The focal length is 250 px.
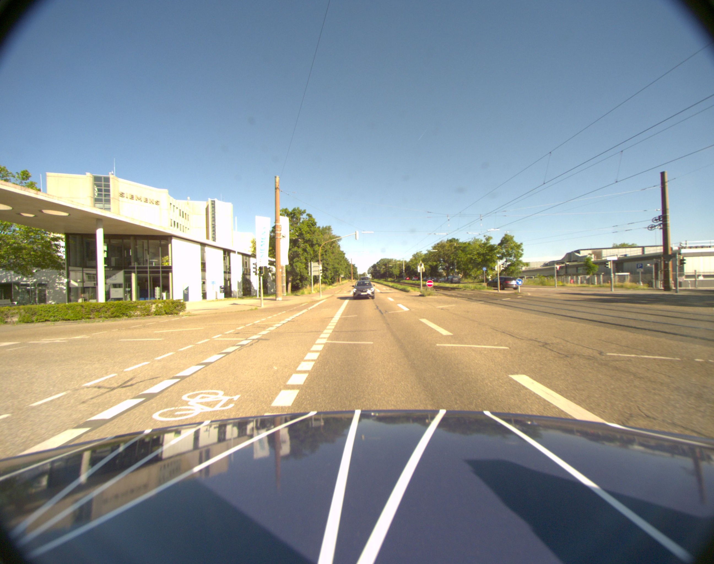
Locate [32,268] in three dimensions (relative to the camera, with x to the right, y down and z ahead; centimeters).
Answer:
(-3841, -189, 2956)

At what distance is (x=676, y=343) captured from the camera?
5965 mm

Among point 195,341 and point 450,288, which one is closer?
point 195,341

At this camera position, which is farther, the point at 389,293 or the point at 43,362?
the point at 389,293

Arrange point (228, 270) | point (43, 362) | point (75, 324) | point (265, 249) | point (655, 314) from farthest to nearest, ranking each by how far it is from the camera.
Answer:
point (228, 270)
point (265, 249)
point (75, 324)
point (655, 314)
point (43, 362)

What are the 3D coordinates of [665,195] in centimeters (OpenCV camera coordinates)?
(2841, -829, 2321)

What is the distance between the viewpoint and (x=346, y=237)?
2597 cm

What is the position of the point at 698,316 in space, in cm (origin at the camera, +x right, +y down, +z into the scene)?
(1332, 123, 982)

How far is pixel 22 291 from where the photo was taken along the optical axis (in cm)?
3325

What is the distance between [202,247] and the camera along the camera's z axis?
3384cm

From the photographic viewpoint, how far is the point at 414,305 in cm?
1604

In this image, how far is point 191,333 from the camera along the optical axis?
9.21 meters

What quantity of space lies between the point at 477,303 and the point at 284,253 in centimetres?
2262

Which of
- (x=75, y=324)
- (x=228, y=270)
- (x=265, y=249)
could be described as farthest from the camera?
(x=228, y=270)

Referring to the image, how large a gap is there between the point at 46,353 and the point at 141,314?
23.8ft

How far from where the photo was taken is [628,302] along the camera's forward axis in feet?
50.7

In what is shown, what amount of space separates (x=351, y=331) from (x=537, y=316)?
27.1 ft

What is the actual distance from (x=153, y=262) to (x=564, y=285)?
182 feet

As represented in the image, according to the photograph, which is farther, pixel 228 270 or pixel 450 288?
pixel 228 270

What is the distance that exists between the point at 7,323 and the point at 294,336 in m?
17.2

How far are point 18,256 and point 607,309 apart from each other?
50.7m

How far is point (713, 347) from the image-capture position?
567 centimetres

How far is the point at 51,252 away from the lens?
28.8 meters
